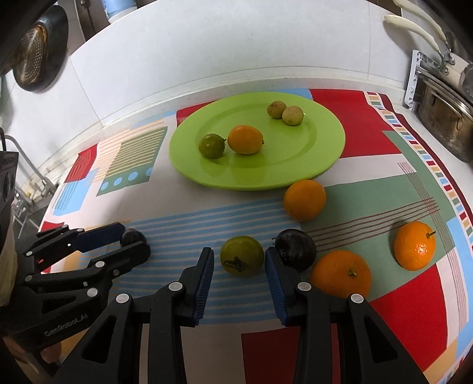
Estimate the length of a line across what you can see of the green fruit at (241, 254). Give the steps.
Actual size ≈ 2.8 cm
Opposite edges: (241, 235), (241, 277)
Size in pixels = 277 − 235 = 42 px
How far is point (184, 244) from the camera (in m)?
0.148
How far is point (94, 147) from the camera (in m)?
0.304
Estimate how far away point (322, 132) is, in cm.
19.0
